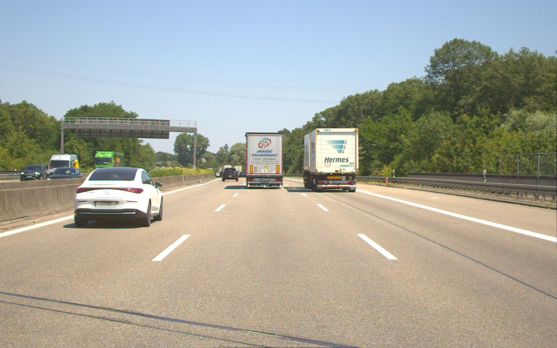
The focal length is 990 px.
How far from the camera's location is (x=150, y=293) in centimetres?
1236

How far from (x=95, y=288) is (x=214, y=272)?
258 centimetres

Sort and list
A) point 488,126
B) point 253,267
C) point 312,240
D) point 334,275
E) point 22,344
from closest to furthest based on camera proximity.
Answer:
point 22,344 < point 334,275 < point 253,267 < point 312,240 < point 488,126

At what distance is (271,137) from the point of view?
6714 cm

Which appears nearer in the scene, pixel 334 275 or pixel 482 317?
pixel 482 317

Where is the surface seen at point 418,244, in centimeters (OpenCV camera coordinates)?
(290, 151, 2028)

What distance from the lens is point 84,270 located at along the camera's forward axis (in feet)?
50.3

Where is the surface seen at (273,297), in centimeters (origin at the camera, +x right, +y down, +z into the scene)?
(-4, 152, 1198)

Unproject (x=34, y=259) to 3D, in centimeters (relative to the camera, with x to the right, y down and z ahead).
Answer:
(-415, 152, 1704)

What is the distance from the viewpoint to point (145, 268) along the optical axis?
15495 millimetres

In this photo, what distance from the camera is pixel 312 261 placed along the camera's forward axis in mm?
16797

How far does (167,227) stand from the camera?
26224mm

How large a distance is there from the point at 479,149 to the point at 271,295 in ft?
213

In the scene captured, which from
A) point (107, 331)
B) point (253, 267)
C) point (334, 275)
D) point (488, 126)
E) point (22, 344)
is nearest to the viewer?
point (22, 344)

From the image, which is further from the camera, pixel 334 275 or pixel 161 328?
pixel 334 275

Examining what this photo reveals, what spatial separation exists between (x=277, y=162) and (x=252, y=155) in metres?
1.76

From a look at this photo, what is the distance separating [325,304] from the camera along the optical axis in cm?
1157

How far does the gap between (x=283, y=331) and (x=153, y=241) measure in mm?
11849

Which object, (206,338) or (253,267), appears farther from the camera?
(253,267)

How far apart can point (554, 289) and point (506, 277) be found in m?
1.63

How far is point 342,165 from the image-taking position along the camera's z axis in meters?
58.3

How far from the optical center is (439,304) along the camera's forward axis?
1150 centimetres

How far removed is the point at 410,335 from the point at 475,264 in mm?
7244
